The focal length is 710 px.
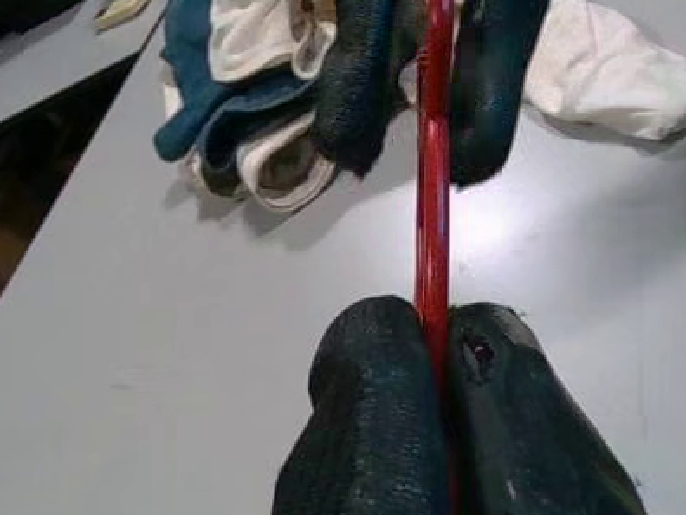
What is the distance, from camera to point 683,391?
29.3 cm

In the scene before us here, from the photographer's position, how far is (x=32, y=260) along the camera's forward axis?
29.35 inches

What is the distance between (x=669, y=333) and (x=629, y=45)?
180 mm

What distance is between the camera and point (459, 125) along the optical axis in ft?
0.398

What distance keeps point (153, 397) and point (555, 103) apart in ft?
1.094

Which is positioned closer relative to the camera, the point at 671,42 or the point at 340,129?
the point at 340,129

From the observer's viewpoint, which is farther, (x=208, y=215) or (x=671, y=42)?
(x=208, y=215)

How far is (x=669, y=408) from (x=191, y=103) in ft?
1.450

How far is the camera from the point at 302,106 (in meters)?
0.533

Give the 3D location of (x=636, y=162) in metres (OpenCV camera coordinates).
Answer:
(0.159, -0.052, 0.377)

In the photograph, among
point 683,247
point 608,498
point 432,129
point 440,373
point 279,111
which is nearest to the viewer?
point 608,498

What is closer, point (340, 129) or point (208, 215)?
point (340, 129)

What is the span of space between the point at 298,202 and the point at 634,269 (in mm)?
259

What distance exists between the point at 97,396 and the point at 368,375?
510 mm

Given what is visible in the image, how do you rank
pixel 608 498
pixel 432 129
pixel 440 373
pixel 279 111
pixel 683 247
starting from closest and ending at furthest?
pixel 608 498, pixel 440 373, pixel 432 129, pixel 683 247, pixel 279 111

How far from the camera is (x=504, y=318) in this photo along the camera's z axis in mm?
83

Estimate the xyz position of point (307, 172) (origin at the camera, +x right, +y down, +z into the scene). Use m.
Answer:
(-0.026, -0.064, 0.537)

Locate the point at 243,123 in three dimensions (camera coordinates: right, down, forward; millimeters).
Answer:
(-77, -103, 552)

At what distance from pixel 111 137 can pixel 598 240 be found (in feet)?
1.980

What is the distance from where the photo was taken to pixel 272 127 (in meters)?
0.533

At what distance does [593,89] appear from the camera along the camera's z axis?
15.90 inches

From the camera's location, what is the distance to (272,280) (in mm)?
495

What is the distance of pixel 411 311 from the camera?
0.086 m
